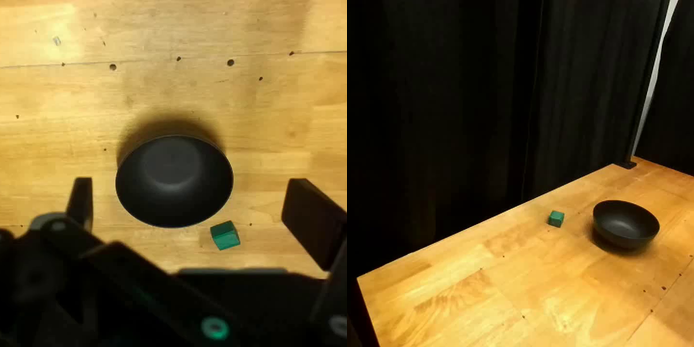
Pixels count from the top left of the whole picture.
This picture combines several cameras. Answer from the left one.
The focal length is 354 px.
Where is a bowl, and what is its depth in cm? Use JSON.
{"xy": [174, 183], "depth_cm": 61.8}
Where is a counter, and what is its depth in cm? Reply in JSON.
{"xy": [33, 154], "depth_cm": 59.7}
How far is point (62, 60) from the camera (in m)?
0.501
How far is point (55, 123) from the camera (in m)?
0.560
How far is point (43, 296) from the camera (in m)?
0.107
